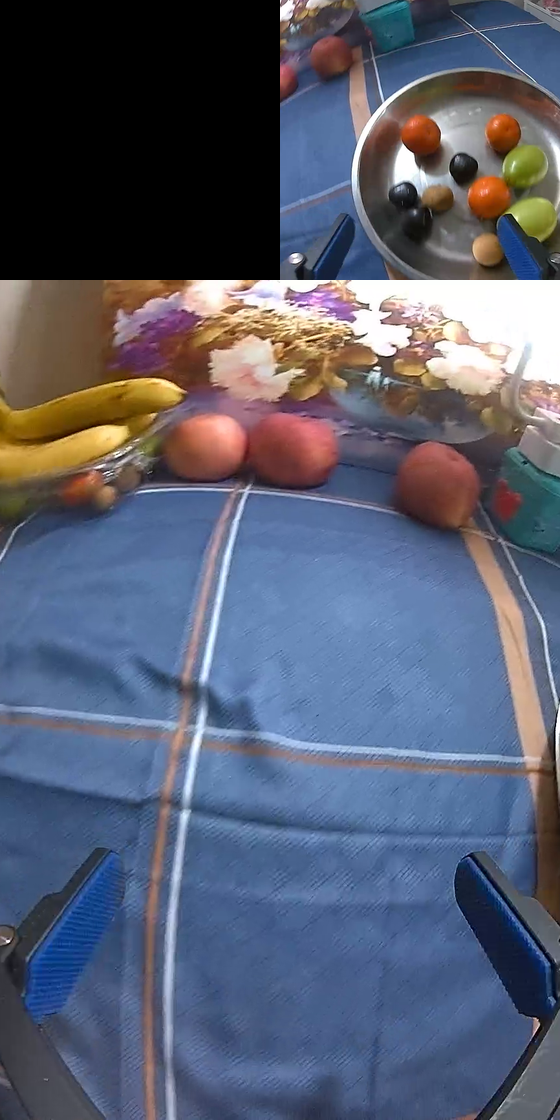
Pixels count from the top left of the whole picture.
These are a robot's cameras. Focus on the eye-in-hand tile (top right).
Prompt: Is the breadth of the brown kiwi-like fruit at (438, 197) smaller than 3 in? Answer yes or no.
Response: Yes

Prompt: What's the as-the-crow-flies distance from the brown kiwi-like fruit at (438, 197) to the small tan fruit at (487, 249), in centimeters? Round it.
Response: 6

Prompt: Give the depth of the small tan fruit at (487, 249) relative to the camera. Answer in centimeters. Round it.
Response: 15

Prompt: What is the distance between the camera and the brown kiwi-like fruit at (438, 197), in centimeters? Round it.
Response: 18

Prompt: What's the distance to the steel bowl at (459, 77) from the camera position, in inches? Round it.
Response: 9

